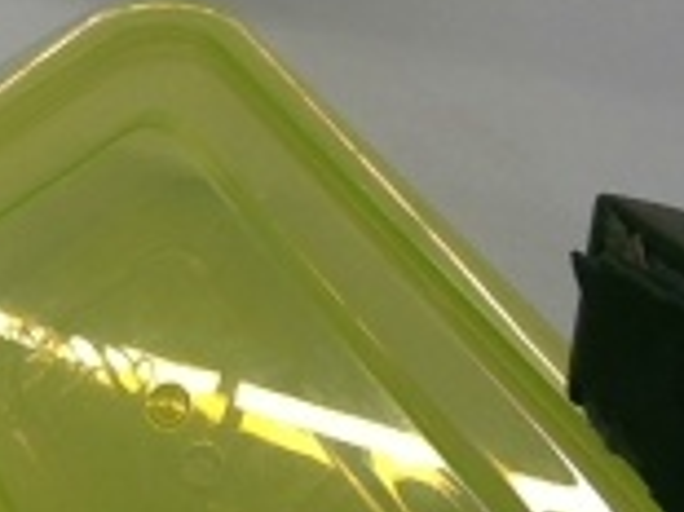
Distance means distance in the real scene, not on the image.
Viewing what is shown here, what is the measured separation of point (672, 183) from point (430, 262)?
60 mm

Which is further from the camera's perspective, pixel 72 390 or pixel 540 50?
pixel 540 50

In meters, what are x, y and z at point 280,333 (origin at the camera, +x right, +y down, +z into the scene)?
(-0.014, 0.017, 0.213)

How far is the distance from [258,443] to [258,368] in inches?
0.63

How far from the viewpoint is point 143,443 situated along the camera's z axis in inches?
7.96

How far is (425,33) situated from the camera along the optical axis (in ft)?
0.82

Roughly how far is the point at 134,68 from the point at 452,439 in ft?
0.33

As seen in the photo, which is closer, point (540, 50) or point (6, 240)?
point (6, 240)

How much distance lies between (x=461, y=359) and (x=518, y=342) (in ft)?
0.04

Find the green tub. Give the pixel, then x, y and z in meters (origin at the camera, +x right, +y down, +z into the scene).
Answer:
(214,417), at (-0.028, 0.034, 0.205)

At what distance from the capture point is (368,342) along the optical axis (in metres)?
0.21

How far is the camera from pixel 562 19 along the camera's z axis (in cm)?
25.1

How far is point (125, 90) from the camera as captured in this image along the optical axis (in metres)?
0.20

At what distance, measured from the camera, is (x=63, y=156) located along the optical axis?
19.7 centimetres

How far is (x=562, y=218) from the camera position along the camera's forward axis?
0.751ft

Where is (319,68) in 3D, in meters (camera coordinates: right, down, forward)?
(-0.006, -0.048, 0.246)

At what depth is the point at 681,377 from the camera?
89mm
